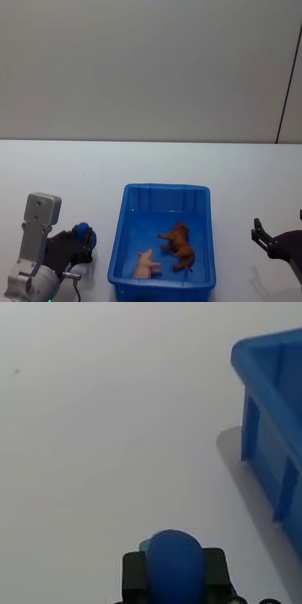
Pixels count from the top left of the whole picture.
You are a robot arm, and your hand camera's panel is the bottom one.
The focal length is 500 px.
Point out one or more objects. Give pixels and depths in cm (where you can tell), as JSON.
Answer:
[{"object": "blue doll", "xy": [174, 590], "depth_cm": 16.1}, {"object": "box wall", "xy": [297, 482]}]

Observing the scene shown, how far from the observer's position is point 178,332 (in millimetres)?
402

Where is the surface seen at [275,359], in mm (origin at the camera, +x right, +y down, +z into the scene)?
(65, -49, 259)

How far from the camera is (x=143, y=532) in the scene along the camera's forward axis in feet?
0.87

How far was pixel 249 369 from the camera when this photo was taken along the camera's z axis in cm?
23.9

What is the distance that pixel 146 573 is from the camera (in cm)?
16.4

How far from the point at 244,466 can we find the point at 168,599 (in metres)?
0.15

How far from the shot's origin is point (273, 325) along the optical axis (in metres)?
0.41

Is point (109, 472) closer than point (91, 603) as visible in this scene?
No

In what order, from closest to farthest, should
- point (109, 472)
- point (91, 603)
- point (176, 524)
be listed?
1. point (91, 603)
2. point (176, 524)
3. point (109, 472)

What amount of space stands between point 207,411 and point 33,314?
0.19 m

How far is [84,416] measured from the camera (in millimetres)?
326

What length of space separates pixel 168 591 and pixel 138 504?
0.386ft

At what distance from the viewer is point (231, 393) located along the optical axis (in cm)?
34.4

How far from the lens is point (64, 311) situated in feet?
1.40

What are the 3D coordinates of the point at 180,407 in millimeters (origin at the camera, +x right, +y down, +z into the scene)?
(20, -30, 333)

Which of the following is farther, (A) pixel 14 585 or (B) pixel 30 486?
(B) pixel 30 486

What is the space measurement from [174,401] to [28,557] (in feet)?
0.47
